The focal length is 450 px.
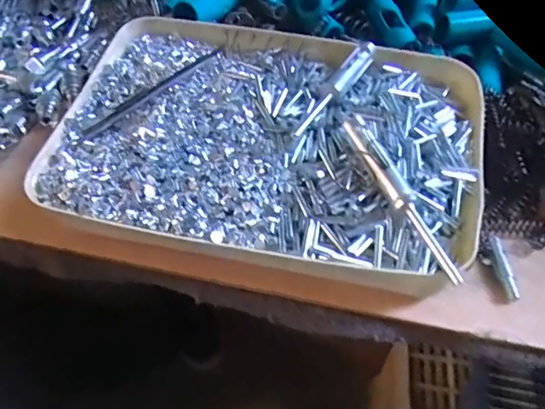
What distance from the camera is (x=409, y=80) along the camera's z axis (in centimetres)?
40.5

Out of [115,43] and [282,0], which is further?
[282,0]

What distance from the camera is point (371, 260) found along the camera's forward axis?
11.61 inches

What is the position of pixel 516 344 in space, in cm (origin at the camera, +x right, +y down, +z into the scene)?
(16.3, 9.4, 30.3)

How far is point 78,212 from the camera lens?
31.8cm

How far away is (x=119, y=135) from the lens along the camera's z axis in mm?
354

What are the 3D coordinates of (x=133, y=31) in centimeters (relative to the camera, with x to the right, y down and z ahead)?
(-13.4, -16.7, 43.9)

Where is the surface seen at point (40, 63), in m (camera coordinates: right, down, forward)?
(-0.255, -0.155, 0.499)

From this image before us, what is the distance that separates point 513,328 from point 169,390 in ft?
2.059

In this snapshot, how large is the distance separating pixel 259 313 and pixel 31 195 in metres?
0.191

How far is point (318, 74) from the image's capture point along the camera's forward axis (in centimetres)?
40.5

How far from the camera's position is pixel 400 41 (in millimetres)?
455

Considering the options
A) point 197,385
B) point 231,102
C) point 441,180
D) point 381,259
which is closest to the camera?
point 381,259

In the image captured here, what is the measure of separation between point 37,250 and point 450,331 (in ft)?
1.065

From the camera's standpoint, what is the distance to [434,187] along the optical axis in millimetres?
321

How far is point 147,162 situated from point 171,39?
0.170 meters

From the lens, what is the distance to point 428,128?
35.3cm

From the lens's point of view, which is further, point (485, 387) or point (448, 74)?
point (485, 387)

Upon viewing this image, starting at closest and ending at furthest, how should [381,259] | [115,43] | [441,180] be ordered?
[381,259] → [441,180] → [115,43]

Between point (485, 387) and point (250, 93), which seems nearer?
point (250, 93)

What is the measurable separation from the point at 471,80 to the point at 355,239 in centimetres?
18.8

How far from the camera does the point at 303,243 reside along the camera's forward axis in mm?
299
